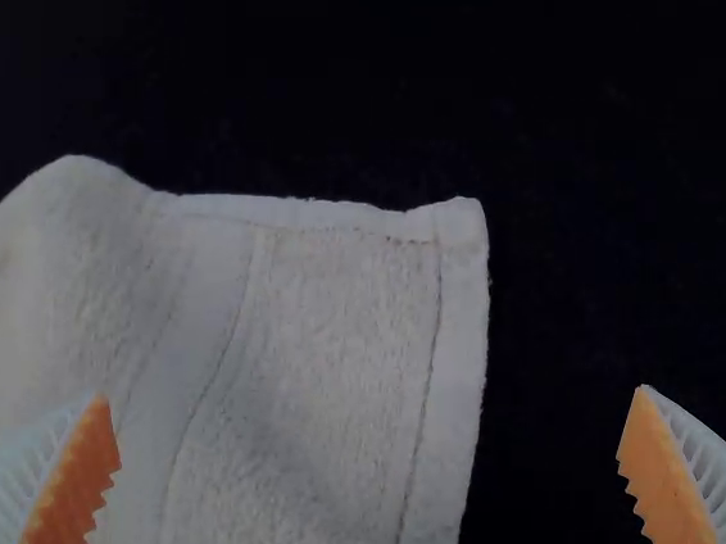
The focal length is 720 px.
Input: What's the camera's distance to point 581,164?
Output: approx. 18.2 cm
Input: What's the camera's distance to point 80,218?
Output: approx. 19.4 cm
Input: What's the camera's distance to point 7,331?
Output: approx. 18.4 cm
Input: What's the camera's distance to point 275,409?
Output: approx. 16.8 cm
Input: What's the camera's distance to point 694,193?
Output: approx. 17.0 cm
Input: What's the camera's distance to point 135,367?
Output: approx. 17.5 cm
